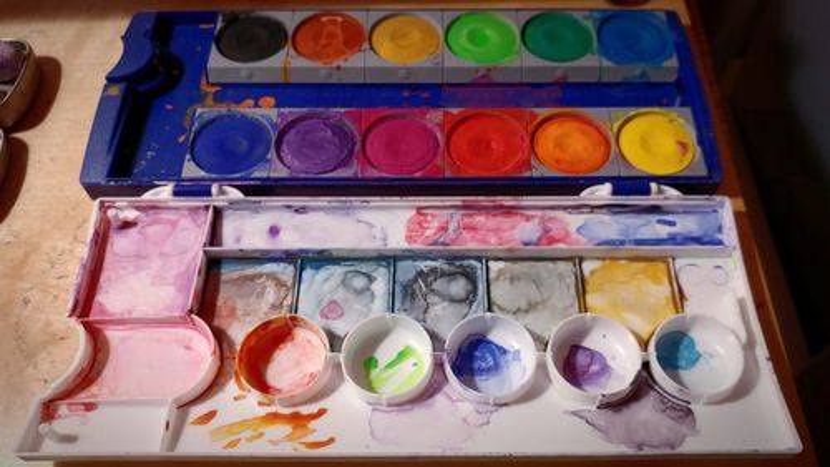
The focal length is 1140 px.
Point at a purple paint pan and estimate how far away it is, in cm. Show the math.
Position in the image: (317, 142)
Edge pixels: (276, 145), (359, 138)
Span in the image = √((359 - 276)² + (145 - 138)²) = 83 px
Real span ≈ 3.2 cm
Distance = focal length × real span / span in the image = 1140 × 3.2 / 83 = 44.0 cm
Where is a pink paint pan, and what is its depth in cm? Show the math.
Position in the image: (402, 143)
Edge pixels: (362, 145), (442, 142)
Span in the image = √((442 - 362)² + (145 - 142)²) = 80 px
Real span ≈ 3.1 cm
Distance = focal length × real span / span in the image = 1140 × 3.1 / 80 = 44.2 cm
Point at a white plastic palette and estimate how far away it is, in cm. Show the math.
Position in the image: (336, 403)
Edge pixels: (83, 336), (754, 329)
Span in the image = √((754 - 83)² + (336 - 329)²) = 671 px
Real span ≈ 23.4 cm
Distance = focal length × real span / span in the image = 1140 × 23.4 / 671 = 39.8 cm
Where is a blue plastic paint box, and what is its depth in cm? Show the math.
Position in the image: (399, 110)
Edge pixels: (100, 105), (707, 110)
Span in the image = √((707 - 100)² + (110 - 105)²) = 607 px
Real span ≈ 24.0 cm
Distance = focal length × real span / span in the image = 1140 × 24.0 / 607 = 45.1 cm
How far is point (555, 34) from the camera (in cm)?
47.5
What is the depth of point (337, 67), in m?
0.461
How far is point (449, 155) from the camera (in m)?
0.439
